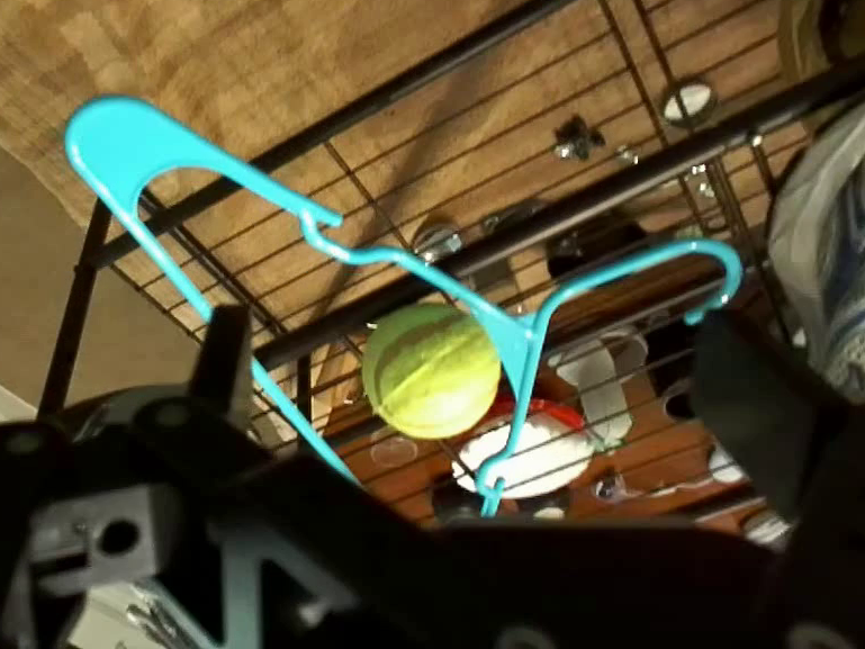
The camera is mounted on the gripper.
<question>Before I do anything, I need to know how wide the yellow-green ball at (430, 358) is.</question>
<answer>Best guess: 6.3 cm.</answer>
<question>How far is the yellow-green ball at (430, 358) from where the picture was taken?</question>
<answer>The yellow-green ball at (430, 358) sits about 36.6 cm away.</answer>
